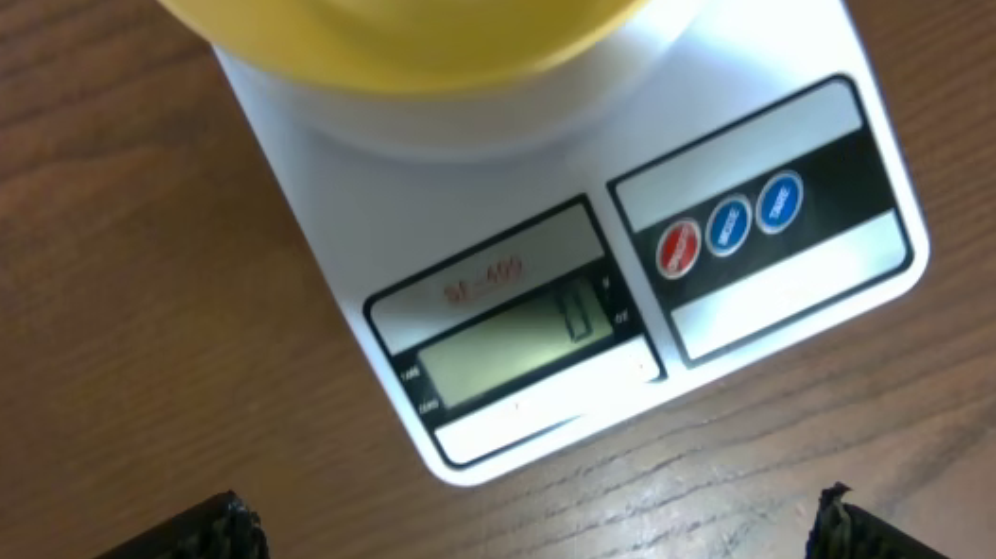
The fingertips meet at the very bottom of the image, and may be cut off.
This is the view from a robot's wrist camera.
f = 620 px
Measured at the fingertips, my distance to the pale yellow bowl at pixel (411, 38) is 11.2 cm.
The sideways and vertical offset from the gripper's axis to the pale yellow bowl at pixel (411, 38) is 2.9 cm left and 6.9 cm up.
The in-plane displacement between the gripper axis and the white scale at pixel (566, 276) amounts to 0.8 cm right and 1.1 cm up.
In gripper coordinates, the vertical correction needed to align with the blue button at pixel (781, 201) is 3.0 cm up.
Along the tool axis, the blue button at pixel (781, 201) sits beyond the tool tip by 8.8 cm.
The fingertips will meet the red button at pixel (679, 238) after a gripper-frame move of 3.8 cm right, 2.0 cm up and 8.5 cm forward.
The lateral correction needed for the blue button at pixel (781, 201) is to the right.
